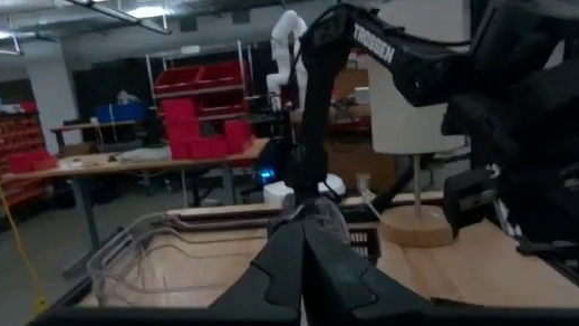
(1) How far back from the lens is point 319,239?
Solution: 8.9 cm
(2) closer one? point 259,19 / point 106,169
Solution: Point 106,169
(3) How far does point 454,266 lie from the point of view of this shot?
Solution: 60.1 cm
(4) distance from camera to point 380,266?
Solution: 61.5 cm
(5) Guess how far point 333,256 is from the lens.
Solution: 7.9 cm
